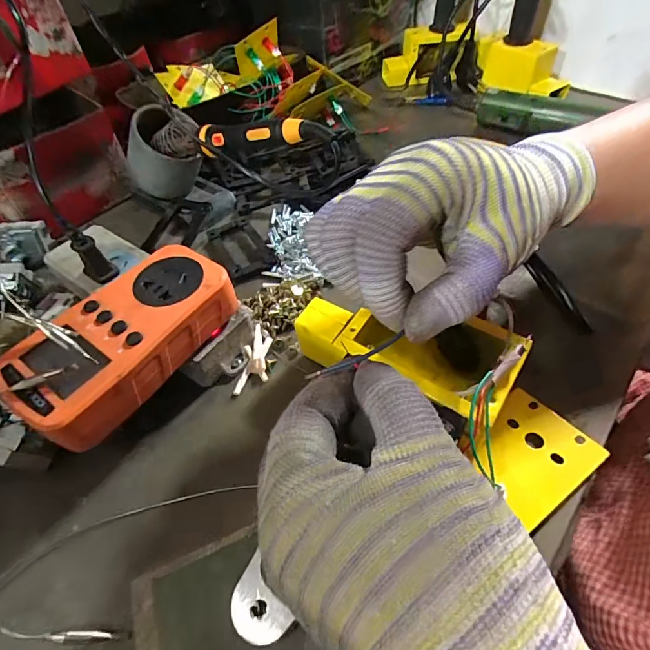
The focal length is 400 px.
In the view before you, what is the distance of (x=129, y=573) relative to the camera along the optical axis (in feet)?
0.659

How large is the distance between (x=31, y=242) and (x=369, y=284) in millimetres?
332

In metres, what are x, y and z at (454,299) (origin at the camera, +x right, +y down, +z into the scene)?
(0.056, -0.011, 0.169)

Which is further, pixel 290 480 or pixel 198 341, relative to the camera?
pixel 198 341

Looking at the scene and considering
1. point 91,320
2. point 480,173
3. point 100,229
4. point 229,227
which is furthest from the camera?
point 229,227

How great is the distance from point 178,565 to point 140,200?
1.140ft

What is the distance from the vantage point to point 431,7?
2.051 ft

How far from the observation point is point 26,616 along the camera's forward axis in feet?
0.620

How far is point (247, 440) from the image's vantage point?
244mm

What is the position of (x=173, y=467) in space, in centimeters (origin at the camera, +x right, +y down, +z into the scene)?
(-9.0, 8.4, 23.3)

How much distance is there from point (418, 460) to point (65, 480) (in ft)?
0.712

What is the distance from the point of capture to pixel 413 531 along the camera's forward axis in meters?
0.111

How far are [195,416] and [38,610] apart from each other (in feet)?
0.379

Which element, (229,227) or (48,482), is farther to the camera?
(229,227)

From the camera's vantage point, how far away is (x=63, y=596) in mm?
195

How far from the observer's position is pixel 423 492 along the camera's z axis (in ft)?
0.390

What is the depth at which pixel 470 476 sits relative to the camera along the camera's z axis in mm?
123

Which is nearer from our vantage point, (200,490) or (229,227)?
(200,490)

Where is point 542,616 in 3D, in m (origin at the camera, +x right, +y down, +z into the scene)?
(0.056, 0.074, 0.101)

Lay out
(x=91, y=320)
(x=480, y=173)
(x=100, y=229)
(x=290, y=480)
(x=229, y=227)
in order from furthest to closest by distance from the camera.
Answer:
(x=229, y=227) > (x=100, y=229) > (x=91, y=320) > (x=480, y=173) > (x=290, y=480)

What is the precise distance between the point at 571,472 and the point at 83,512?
0.885ft

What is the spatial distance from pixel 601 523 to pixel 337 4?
0.597 meters

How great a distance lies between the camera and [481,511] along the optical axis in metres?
0.115
